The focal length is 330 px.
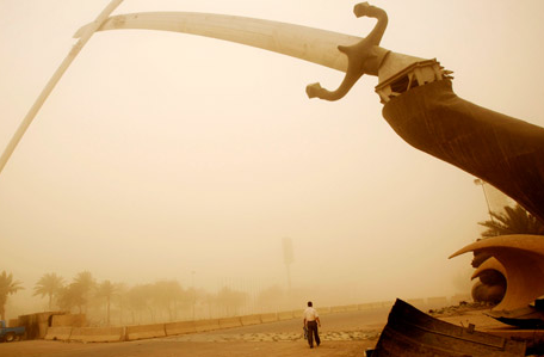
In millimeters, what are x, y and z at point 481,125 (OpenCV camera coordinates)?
(4094, -1016, 7155)

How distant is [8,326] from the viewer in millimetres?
22603

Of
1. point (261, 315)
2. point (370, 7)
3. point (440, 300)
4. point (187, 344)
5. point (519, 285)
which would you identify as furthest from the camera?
point (440, 300)

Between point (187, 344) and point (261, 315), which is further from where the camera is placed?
point (261, 315)

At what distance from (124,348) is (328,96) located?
40.1ft

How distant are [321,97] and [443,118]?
3333 millimetres

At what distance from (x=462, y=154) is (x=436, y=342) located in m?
4.29

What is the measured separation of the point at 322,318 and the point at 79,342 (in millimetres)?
17356

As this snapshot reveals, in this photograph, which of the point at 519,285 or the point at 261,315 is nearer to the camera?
the point at 519,285

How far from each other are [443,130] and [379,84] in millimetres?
1874

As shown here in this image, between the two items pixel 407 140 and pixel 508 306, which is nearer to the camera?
pixel 407 140

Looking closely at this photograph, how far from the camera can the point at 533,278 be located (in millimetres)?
9691

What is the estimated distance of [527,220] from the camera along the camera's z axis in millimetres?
20001

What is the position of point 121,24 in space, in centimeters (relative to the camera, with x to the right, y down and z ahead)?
(-981, -986, 2114)

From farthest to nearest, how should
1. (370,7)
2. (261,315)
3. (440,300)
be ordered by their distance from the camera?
(440,300)
(261,315)
(370,7)

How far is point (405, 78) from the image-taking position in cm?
809

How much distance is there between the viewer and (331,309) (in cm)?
3672

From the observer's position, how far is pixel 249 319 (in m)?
25.2

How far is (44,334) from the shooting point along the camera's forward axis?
20.9 meters

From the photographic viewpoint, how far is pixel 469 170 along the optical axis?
7.61 metres

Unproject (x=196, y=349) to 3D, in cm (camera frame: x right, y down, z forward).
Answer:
(-269, 596, 1111)

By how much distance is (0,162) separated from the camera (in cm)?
2576

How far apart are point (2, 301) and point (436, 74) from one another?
2732 inches
